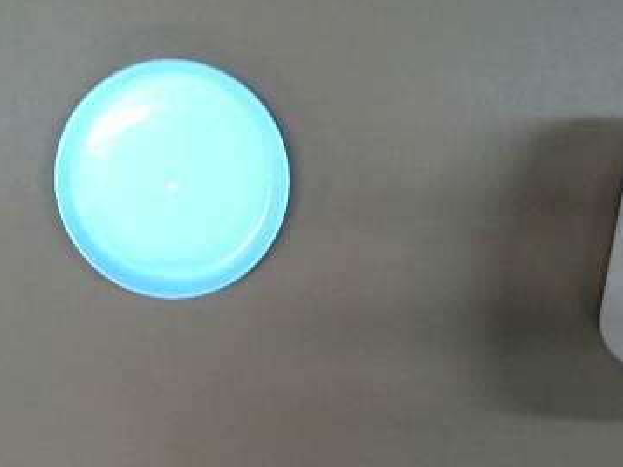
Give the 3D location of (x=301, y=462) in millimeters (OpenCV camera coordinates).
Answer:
(-9, 207, 596)

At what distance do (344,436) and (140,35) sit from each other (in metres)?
0.379

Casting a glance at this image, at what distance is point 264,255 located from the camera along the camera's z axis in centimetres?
56.8

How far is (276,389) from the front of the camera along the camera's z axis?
585 mm

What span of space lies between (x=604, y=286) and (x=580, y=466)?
0.559ft

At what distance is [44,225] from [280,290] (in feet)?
0.671

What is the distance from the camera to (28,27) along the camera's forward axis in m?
0.524

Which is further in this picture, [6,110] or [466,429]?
[466,429]

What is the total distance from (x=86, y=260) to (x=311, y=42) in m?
0.253

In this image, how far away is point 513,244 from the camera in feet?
1.938

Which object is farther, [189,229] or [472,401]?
[472,401]

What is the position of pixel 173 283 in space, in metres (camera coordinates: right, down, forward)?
(-0.114, 0.041, 0.549)

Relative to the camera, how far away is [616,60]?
579 millimetres

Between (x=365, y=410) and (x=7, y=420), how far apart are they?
320 mm

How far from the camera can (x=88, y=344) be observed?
1.842ft

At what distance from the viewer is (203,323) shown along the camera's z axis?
22.43 inches

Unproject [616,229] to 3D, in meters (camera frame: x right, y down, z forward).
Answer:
(0.243, -0.001, 0.579)

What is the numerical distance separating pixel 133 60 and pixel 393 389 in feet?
1.154

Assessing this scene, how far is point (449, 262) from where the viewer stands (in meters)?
0.587

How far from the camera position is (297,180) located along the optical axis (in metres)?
0.564

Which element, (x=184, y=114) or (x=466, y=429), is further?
(x=466, y=429)
